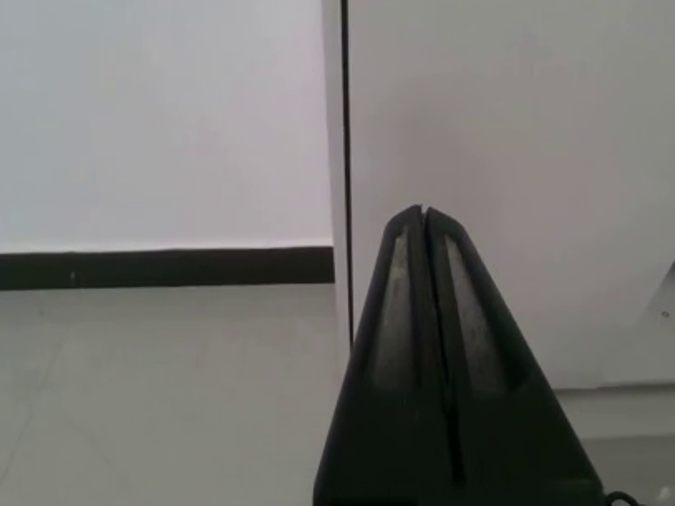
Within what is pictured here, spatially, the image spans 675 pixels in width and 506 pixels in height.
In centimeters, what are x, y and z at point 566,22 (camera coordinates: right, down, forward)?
(12.6, -12.7, 28.6)

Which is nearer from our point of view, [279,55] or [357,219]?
[357,219]

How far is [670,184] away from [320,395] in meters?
0.540

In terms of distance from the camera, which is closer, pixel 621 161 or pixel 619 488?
pixel 621 161

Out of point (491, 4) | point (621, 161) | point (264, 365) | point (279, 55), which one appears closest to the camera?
point (491, 4)

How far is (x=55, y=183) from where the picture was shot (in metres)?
0.777

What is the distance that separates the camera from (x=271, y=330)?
0.843 metres

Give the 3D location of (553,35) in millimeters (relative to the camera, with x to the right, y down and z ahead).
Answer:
(120, -121, 292)

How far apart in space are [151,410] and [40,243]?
316 millimetres

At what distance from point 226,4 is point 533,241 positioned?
0.422m

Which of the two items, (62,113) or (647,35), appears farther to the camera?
(62,113)

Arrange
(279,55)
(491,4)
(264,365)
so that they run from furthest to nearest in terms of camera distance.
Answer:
(264,365), (279,55), (491,4)

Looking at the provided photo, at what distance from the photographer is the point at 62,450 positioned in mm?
738

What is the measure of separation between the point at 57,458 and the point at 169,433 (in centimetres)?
14.2

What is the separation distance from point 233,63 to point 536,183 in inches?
16.48

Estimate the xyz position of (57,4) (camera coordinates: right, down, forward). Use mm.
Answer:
(-301, -269, 604)

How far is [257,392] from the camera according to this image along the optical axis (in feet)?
2.557

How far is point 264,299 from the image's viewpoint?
88.1 cm

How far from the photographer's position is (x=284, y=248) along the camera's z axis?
2.785 feet

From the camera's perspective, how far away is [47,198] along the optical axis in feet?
2.614

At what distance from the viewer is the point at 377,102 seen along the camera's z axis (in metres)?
0.322

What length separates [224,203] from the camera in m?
0.798

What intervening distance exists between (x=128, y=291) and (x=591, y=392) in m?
0.726
